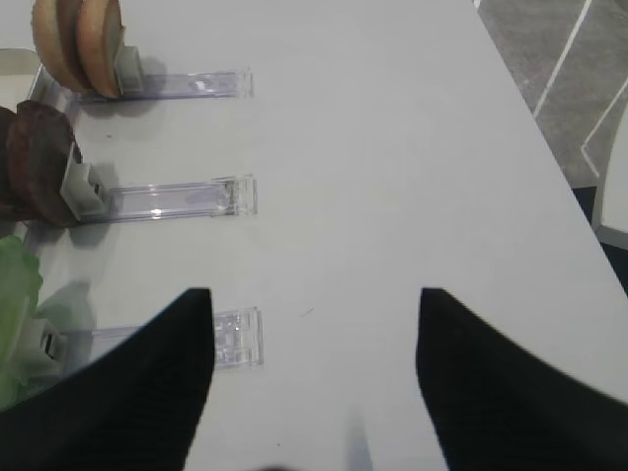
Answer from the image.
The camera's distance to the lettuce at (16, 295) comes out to 11.1 inches.
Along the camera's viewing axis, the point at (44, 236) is 14.8 inches out.
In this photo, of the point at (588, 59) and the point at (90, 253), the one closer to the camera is the point at (90, 253).
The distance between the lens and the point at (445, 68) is 20.0 inches.
